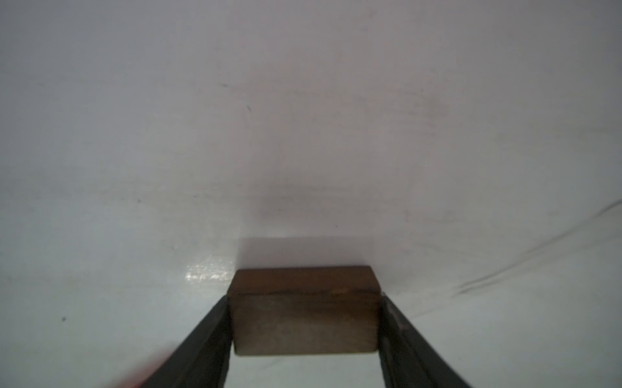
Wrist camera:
Based on the photo, the length of the brown block is estimated at 0.058 meters.
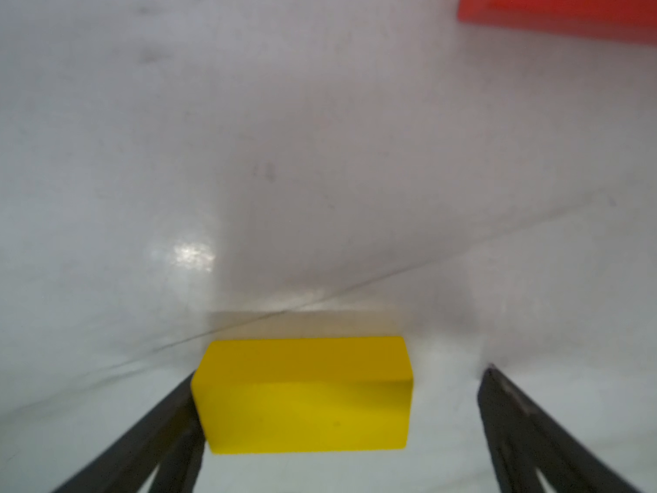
Based on the photo, the length of the yellow block near [281, 394] is estimated at 0.060 meters.
